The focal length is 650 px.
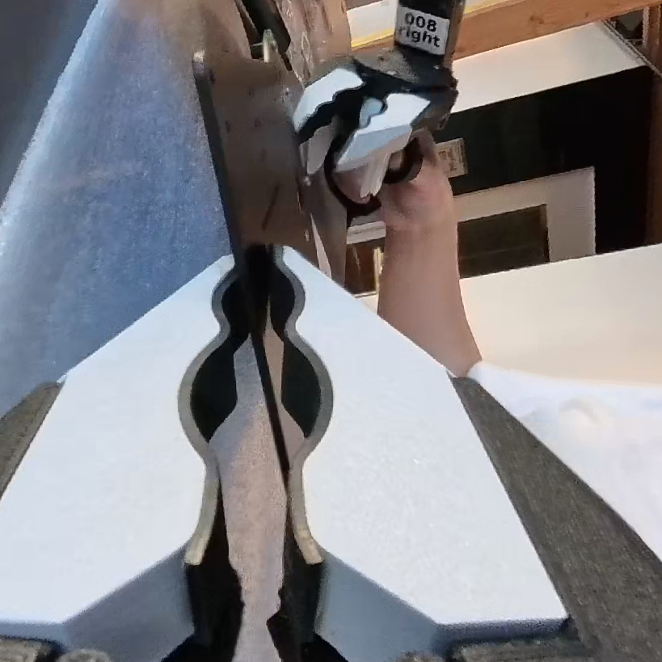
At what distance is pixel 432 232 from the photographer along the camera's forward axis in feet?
1.693

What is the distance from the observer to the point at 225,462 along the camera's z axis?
20.2cm

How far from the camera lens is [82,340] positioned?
13.7cm

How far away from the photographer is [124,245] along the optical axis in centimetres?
16.3

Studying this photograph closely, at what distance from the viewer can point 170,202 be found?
0.198m

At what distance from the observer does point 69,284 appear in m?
0.135

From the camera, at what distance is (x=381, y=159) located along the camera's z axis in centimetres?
43.3
